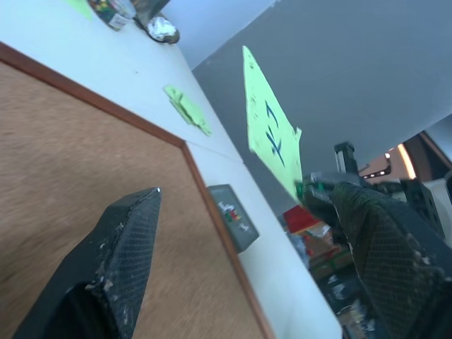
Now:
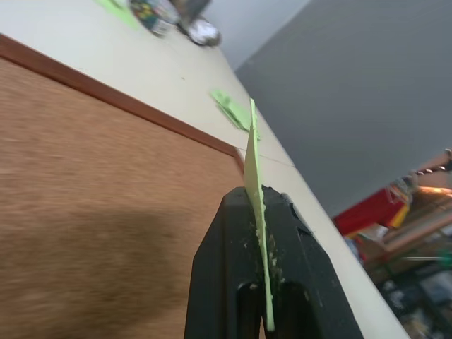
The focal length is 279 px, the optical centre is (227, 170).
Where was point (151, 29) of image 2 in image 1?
[108, 22]
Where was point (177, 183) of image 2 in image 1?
[123, 166]
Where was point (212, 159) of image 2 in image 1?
[159, 149]
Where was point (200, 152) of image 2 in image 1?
[148, 141]
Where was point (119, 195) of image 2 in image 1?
[66, 170]
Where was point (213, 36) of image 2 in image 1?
[171, 33]
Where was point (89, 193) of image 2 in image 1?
[38, 165]
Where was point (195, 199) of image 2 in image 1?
[139, 181]
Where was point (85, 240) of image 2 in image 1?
[33, 203]
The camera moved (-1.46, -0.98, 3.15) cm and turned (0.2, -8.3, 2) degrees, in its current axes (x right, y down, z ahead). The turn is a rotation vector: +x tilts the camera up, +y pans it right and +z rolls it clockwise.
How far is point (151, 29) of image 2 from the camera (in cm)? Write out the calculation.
Same point in image 1: (108, 22)
Lens distortion: small
With the camera's turn undone = (108, 22) rotated by (-0.2, 8.3, -2) degrees = (149, 34)
Disparity in y = 34 - 29 = 5 px, too small to triangulate
Depth by eye ~ 38.2 cm
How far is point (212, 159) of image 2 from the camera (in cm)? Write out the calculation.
Same point in image 1: (159, 149)
Lens distortion: small
With the camera's turn undone = (159, 149) rotated by (-0.2, 8.3, -2) degrees = (200, 152)
Disparity in x = 200 - 212 = -12 px
Pixels from centre = 200 - 227 = -27 px
Depth = (focal length * move right - pixels from centre * move ahead) / disparity = (279 * (-1.46) - (-27) * 3.15) / (-12) = (-407.34 - (-85.05)) / (-12) = -322.29 / (-12) = 26.9 cm
